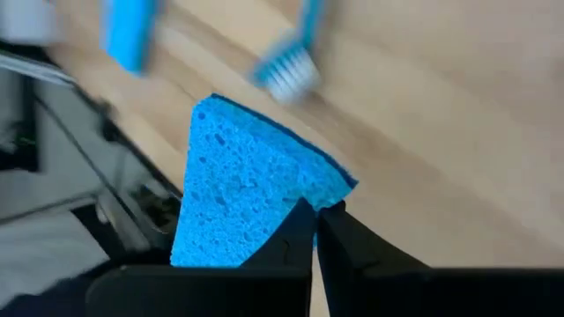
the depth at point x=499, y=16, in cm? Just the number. 14.1
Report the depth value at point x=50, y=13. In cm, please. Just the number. 40.7
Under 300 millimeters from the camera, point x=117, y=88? no
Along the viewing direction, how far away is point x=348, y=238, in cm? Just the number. 7.1
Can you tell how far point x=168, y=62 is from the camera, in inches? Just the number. 11.9
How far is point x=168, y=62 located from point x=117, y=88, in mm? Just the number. 121
